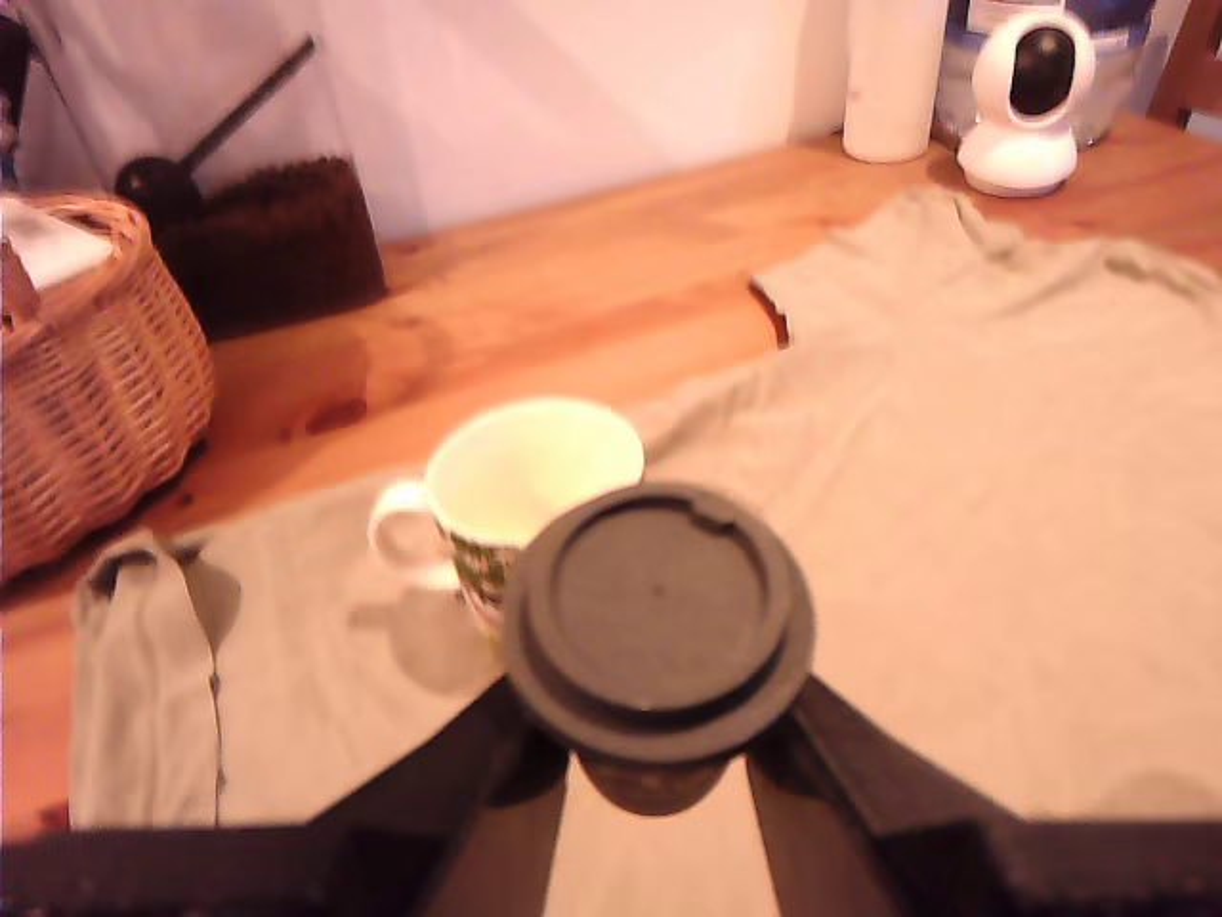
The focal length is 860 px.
(1) What gripper opening do I need for the dark coffee capsule at pixel column 659, row 621?
Options: 6.8 centimetres | 3.5 centimetres
Solution: 3.5 centimetres
(2) Which one is more in the foreground, the wooden table at pixel column 573, row 287 or the dark coffee capsule at pixel column 659, row 621?
Options: the dark coffee capsule | the wooden table
Solution: the dark coffee capsule
